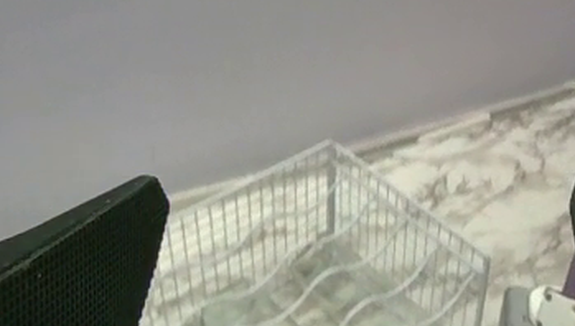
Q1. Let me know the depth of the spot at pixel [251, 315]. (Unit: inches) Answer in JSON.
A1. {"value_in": 28}

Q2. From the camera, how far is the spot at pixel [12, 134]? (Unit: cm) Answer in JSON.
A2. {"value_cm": 75}

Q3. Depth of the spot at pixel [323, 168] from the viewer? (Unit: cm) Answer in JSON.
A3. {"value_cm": 89}

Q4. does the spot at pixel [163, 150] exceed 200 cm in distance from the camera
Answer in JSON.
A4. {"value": false}

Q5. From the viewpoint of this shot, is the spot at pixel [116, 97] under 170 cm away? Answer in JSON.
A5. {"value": true}

